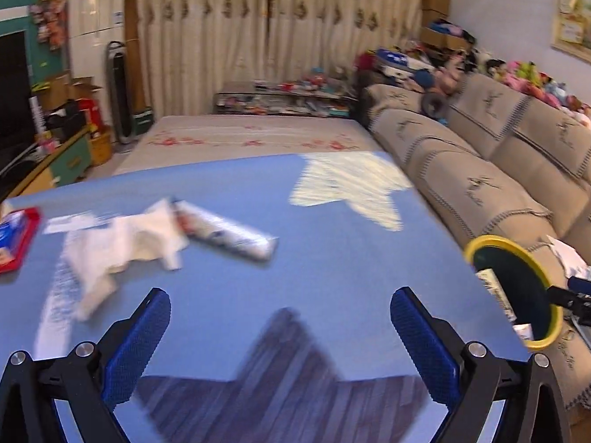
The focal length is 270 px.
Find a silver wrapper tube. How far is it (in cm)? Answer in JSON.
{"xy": [231, 233], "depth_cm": 26.0}
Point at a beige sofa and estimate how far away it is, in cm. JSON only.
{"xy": [501, 155], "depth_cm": 124.0}
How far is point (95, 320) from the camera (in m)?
0.193
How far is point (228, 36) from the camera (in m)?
2.174
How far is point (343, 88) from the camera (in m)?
2.380
